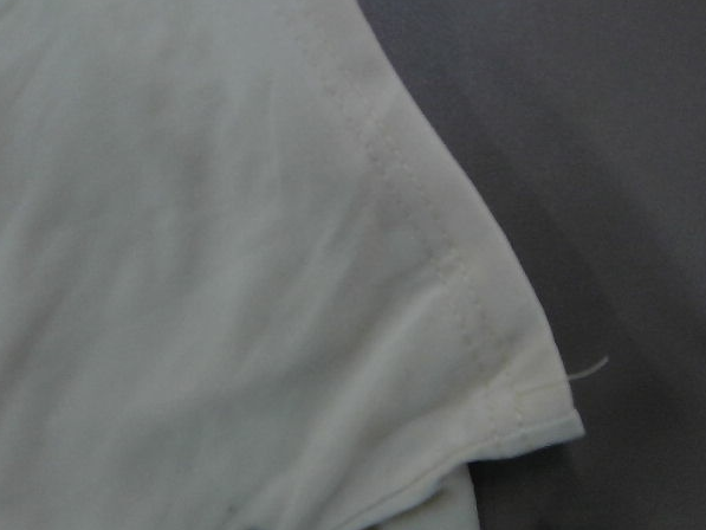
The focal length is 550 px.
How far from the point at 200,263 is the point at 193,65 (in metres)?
0.06

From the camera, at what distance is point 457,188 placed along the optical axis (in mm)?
142

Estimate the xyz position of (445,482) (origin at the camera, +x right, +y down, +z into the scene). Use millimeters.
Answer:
(23, 54, 138)

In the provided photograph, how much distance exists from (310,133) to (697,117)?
0.10 meters

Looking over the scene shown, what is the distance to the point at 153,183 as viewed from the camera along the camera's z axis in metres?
0.15

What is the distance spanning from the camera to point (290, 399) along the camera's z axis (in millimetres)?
140

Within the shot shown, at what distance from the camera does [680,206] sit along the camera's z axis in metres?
0.14

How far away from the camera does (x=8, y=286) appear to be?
15.3cm

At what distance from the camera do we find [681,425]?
137 millimetres

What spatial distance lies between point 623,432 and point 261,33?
141 mm

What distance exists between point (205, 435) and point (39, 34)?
0.12m

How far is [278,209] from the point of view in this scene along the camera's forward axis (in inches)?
5.69

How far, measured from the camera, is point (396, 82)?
14.5cm

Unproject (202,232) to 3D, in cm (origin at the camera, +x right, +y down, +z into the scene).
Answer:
(-4.1, -0.9, 14.7)

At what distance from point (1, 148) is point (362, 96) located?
0.10m

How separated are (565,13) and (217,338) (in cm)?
12.5

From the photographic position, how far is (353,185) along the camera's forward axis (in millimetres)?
142

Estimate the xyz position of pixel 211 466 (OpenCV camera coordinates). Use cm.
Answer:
(-3.7, 5.3, 14.3)
